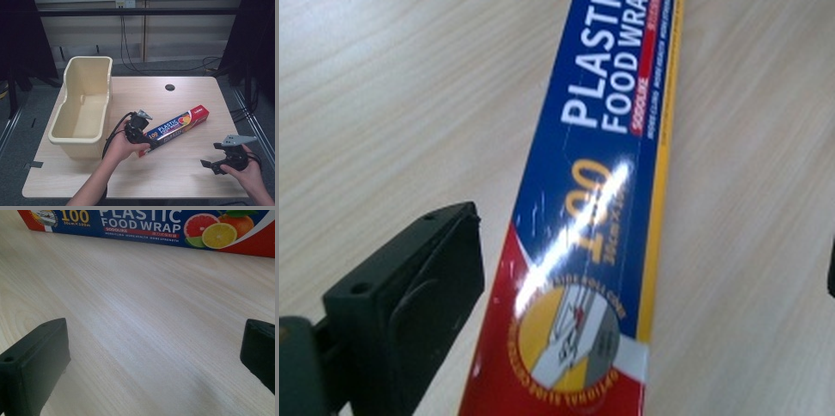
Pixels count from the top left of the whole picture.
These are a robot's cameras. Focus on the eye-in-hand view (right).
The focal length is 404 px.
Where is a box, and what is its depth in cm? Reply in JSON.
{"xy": [594, 213], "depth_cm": 13.8}
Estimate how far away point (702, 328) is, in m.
0.183
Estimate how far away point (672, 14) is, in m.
0.181
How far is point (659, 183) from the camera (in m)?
0.146
